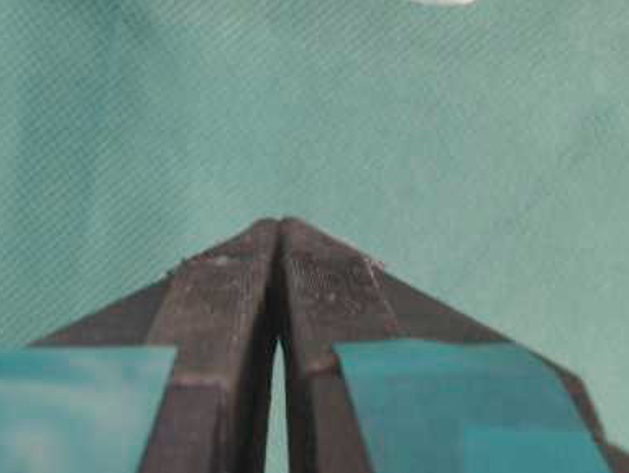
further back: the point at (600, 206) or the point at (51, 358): the point at (600, 206)
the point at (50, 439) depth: 0.075 metres
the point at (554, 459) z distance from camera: 0.075 metres
